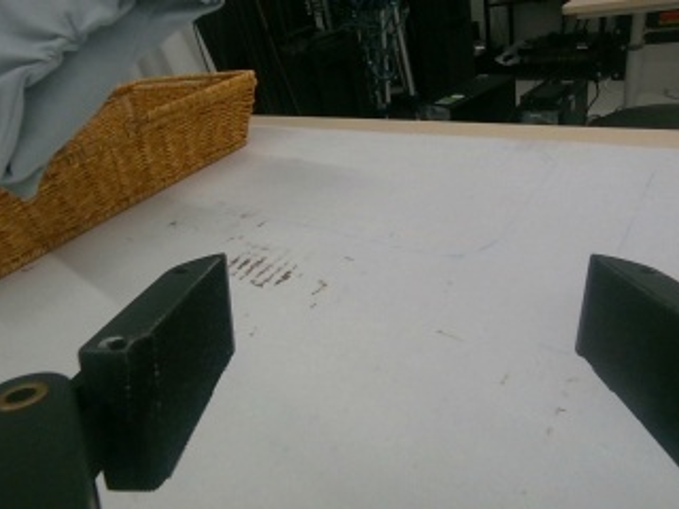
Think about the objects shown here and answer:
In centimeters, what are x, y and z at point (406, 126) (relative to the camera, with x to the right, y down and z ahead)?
(8.6, -16.5, 58.9)

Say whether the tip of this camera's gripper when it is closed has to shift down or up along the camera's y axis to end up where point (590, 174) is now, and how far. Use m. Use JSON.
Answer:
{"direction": "up", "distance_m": 0.068}

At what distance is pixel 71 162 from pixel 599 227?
0.450m

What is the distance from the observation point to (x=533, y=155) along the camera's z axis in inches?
15.74

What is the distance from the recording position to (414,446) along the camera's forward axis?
0.640 feet

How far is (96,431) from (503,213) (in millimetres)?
312

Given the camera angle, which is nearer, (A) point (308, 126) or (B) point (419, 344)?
(B) point (419, 344)

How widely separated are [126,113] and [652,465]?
0.827m

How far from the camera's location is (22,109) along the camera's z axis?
31.6cm

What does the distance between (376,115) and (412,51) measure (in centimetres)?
42.3

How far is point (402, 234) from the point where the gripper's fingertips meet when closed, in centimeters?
23.1

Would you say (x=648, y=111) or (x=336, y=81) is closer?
(x=648, y=111)

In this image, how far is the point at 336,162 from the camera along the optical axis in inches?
19.44

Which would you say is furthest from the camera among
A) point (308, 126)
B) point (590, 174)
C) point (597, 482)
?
point (308, 126)

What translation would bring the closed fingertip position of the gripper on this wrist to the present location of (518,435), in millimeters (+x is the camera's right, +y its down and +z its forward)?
(60, 69, 76)

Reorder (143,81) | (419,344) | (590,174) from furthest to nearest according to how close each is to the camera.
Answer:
(143,81) > (590,174) > (419,344)

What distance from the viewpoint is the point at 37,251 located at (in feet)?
1.478

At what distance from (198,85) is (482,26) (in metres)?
2.716

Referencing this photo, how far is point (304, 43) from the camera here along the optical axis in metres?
1.931

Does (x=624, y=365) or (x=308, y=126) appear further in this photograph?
(x=308, y=126)

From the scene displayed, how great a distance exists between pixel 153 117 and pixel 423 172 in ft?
0.939

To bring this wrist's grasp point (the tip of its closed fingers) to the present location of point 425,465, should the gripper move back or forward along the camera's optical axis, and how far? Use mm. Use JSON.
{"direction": "forward", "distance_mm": 75}

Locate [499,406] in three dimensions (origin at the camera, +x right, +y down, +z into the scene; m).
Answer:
(0.071, 0.067, 0.201)

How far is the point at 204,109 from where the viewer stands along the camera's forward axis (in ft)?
1.758

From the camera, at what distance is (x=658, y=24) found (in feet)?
4.661

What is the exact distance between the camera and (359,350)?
9.85 inches

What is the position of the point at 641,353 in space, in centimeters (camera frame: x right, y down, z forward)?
(5.4, 1.8, 7.9)
